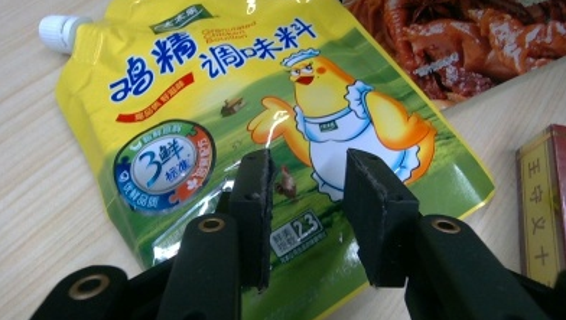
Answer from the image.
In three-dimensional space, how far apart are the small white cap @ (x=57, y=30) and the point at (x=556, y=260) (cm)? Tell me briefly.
Around 24.0 cm.
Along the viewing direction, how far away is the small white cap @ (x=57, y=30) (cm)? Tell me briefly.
16.3 cm.
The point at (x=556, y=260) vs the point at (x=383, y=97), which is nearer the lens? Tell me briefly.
The point at (x=556, y=260) sits closer.
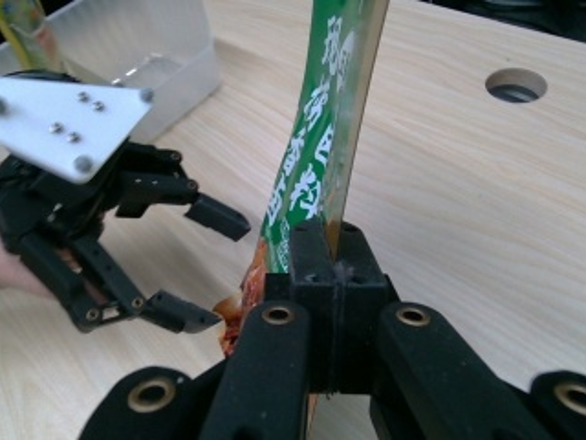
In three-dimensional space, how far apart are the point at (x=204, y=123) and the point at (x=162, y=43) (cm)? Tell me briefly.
Around 14.9 cm.
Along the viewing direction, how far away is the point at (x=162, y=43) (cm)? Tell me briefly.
46.9 cm.
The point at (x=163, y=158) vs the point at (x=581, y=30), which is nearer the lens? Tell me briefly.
The point at (x=163, y=158) sits closer.
